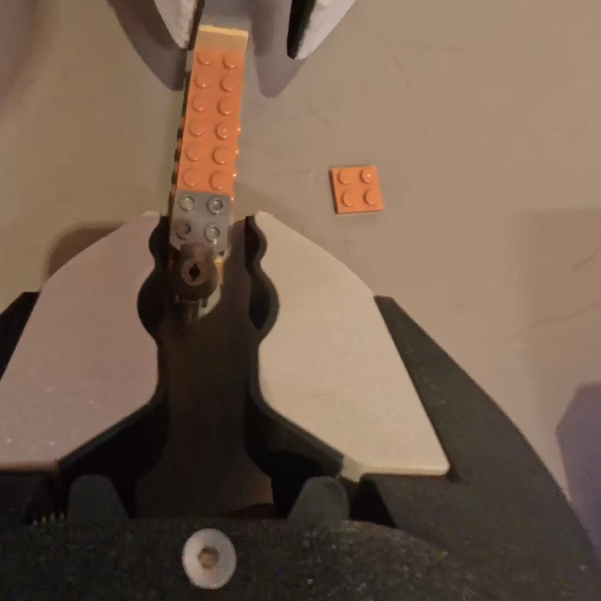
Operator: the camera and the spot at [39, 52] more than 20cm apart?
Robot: No.
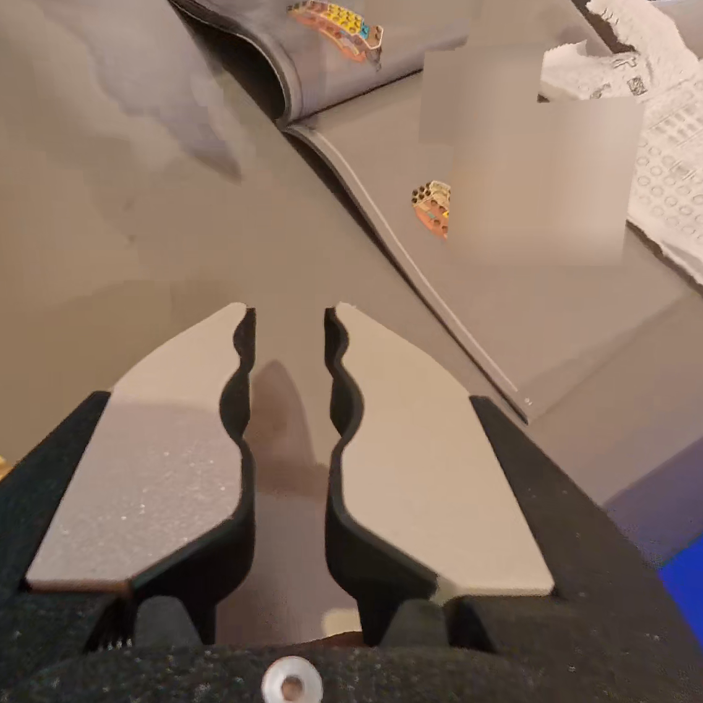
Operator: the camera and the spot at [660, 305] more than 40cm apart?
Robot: No.
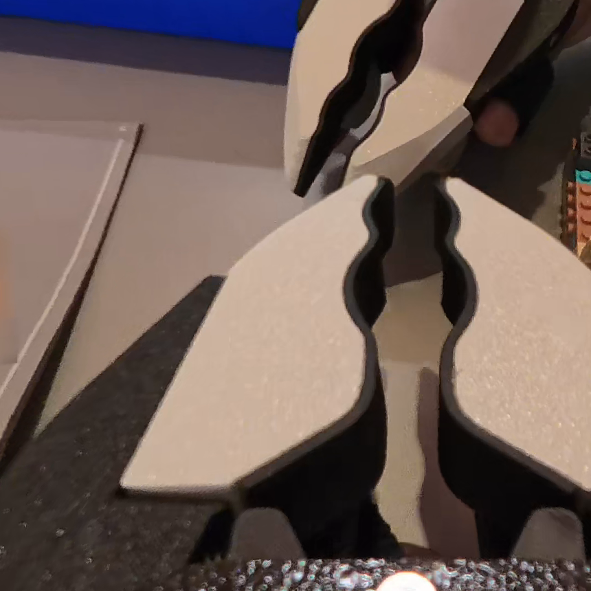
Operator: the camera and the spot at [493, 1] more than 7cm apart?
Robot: Yes.
